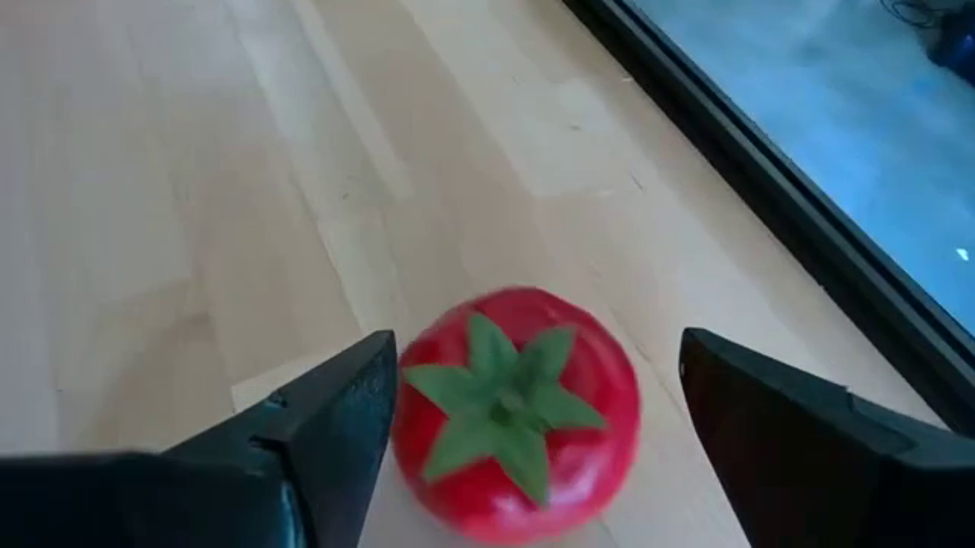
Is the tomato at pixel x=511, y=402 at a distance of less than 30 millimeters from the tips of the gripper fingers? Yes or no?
yes

